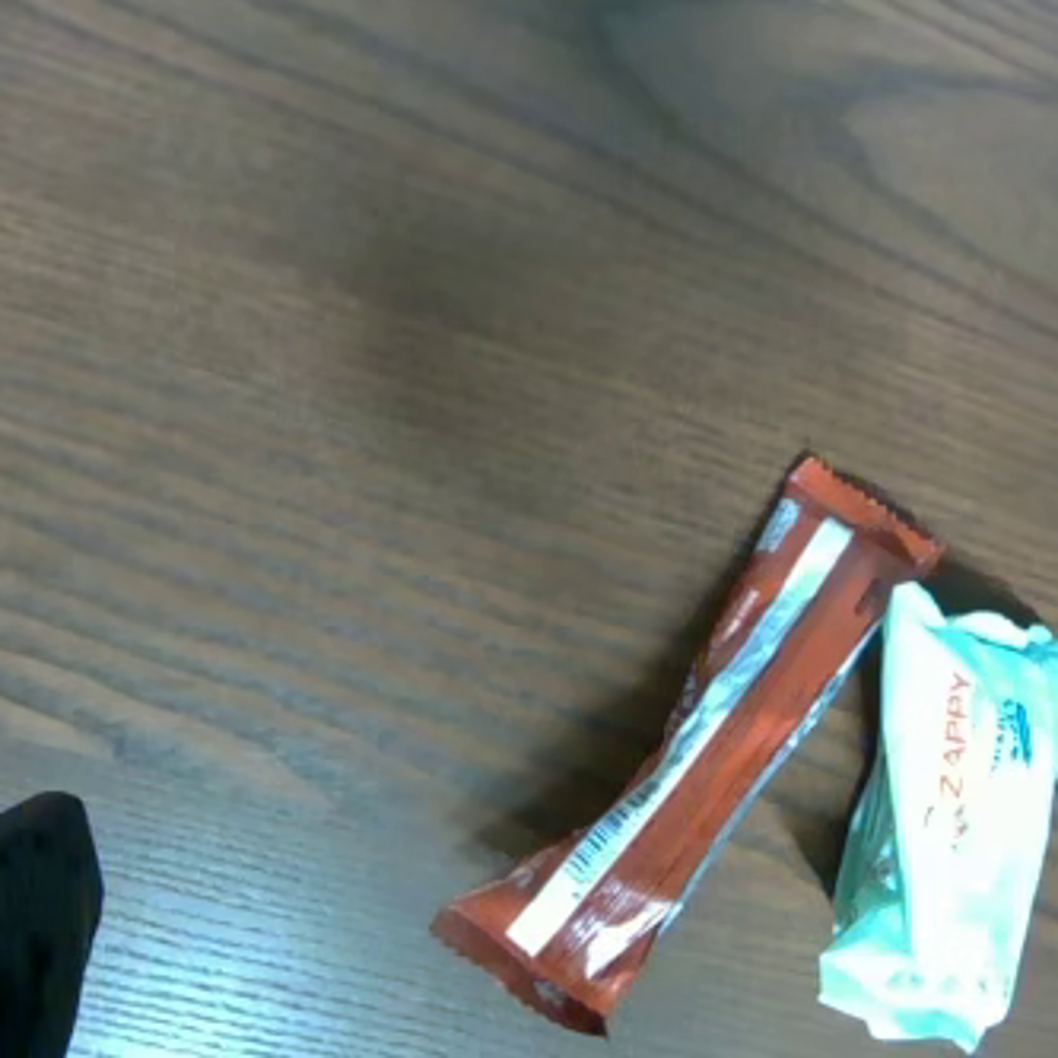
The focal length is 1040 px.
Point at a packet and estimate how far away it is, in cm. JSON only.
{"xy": [945, 849], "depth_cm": 26.5}
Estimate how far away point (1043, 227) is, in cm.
35.0
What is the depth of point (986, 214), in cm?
34.7
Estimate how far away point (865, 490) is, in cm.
32.5
